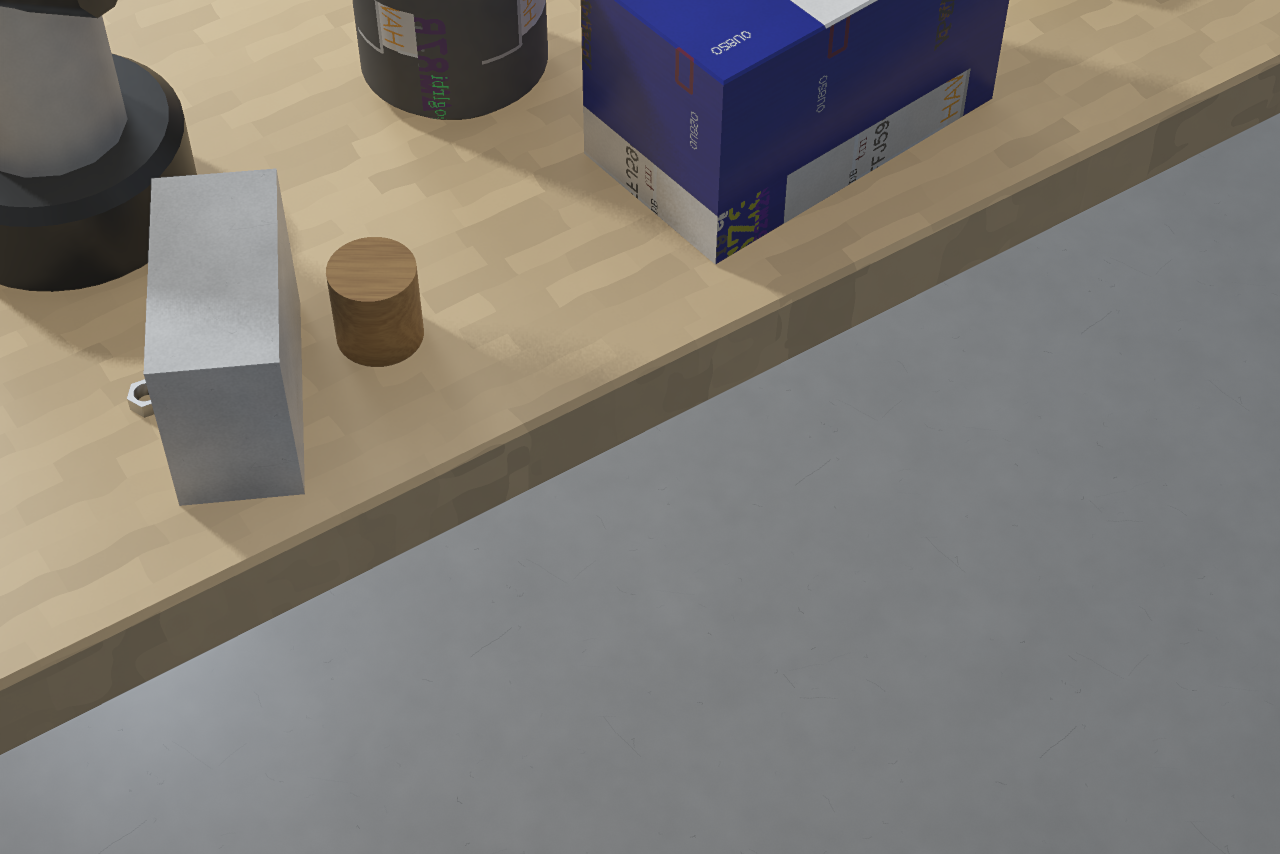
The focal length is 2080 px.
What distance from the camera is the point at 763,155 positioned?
0.615m

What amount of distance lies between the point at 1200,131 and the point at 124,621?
1.274 ft

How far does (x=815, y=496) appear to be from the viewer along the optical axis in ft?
5.184

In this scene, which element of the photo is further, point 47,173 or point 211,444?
point 47,173

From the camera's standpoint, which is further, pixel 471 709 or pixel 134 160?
pixel 471 709

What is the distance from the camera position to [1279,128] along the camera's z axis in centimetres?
184.9

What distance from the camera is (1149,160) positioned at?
693mm

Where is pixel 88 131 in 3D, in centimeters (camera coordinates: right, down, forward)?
(-16.0, -8.6, 60.4)

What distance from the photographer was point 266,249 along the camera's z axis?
56.2cm

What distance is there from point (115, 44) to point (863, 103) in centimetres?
25.6

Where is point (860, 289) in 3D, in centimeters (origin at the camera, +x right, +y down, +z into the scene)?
(6.8, -4.3, 64.5)

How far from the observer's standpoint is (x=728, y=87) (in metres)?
0.582

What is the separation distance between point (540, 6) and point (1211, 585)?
3.308ft

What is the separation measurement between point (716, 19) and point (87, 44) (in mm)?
179

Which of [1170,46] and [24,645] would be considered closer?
[24,645]

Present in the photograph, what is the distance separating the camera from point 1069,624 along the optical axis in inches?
59.26

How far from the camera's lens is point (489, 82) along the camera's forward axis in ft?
2.169
